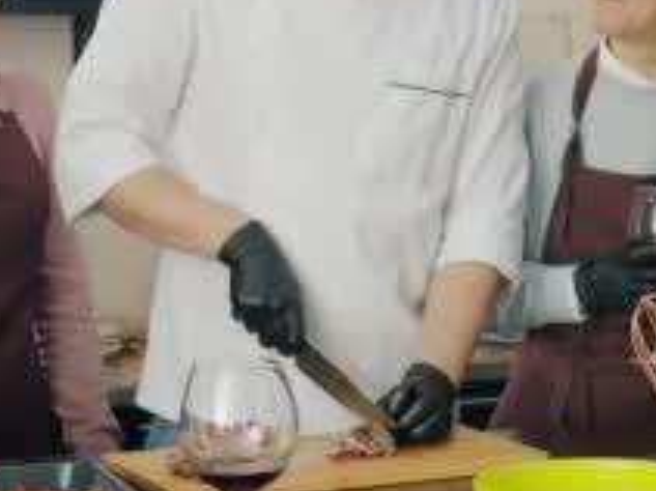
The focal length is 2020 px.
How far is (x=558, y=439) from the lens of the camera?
2483 millimetres

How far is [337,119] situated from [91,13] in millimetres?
1752

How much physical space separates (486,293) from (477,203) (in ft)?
0.45

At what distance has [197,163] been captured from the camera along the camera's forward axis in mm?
2884

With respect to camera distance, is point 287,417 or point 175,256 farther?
point 175,256

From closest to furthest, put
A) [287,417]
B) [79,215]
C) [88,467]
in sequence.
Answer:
[287,417]
[88,467]
[79,215]

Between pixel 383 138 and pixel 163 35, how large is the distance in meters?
0.34

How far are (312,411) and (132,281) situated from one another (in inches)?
78.0

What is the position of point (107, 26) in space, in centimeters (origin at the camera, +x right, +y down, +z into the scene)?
(-31, -31, 286)

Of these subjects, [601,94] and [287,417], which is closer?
[287,417]

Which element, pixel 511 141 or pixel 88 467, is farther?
pixel 511 141

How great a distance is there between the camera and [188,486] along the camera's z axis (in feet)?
7.11

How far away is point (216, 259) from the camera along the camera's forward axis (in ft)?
8.91

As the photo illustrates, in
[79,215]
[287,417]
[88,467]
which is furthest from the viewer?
[79,215]

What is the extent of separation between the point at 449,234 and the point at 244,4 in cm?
44

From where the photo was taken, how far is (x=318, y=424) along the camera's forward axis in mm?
2852

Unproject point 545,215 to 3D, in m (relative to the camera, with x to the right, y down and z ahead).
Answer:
(0.33, -0.04, 3.03)

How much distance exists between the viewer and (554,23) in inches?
192

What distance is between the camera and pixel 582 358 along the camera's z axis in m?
2.92

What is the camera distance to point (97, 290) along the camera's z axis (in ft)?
15.6

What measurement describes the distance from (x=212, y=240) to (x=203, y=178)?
238 mm

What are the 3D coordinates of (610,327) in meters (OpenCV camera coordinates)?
(0.41, 0.12, 2.92)

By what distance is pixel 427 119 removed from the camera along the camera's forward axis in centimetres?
289
